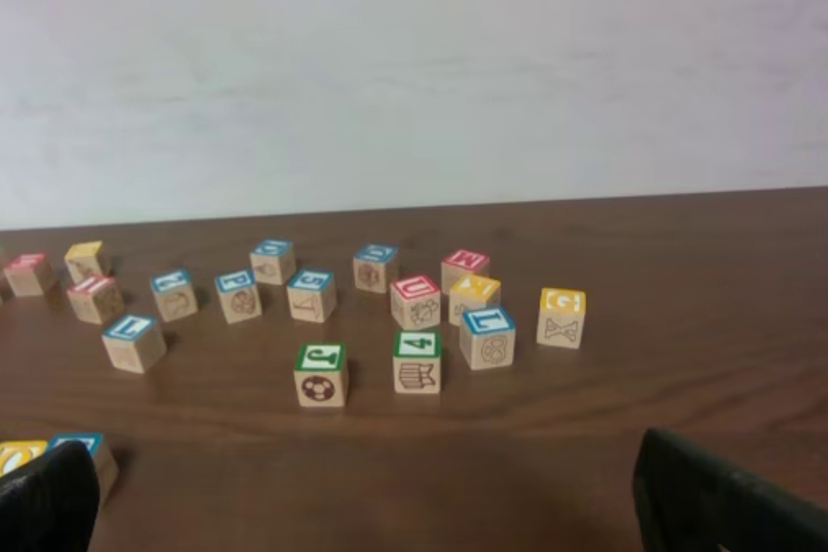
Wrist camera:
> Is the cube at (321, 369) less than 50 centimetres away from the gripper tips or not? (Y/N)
Y
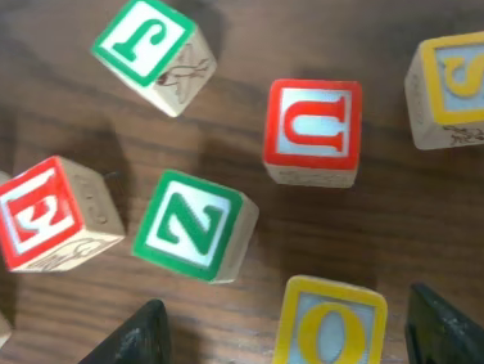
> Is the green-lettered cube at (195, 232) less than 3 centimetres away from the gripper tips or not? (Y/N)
N
